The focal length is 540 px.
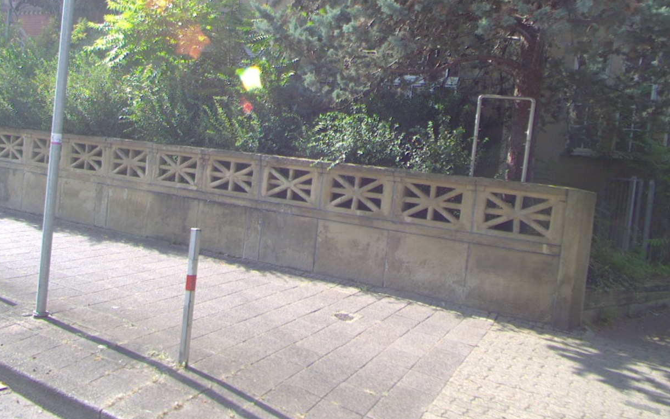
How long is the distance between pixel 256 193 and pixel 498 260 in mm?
3146

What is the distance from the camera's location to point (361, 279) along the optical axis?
21.6 feet

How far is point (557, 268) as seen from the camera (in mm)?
5757

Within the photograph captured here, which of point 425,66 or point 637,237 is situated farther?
point 637,237

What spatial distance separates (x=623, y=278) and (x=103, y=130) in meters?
7.76

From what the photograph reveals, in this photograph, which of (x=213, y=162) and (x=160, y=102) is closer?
(x=213, y=162)

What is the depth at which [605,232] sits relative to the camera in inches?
347

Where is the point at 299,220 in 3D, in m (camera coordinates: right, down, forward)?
(-0.47, 0.13, 6.89)

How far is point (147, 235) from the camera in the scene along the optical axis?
7.87 metres

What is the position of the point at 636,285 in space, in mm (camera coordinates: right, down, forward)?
(3618, 871, 6766)

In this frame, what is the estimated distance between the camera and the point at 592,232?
5.73 metres

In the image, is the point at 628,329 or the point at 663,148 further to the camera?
the point at 663,148

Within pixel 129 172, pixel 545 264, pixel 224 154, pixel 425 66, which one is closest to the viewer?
pixel 545 264

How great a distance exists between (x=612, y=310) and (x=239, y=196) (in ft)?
15.3

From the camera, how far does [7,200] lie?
9.05 m

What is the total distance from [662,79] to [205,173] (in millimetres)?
6018

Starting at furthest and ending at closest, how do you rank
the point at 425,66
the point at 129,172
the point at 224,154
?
1. the point at 129,172
2. the point at 224,154
3. the point at 425,66

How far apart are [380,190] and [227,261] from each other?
2.19 metres

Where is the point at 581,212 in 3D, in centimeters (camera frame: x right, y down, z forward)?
(249, 2, 562)

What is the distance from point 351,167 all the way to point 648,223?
5508mm

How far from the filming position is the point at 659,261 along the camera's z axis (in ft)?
30.2

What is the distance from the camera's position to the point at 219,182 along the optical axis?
7.99 m

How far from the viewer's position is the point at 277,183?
23.2ft
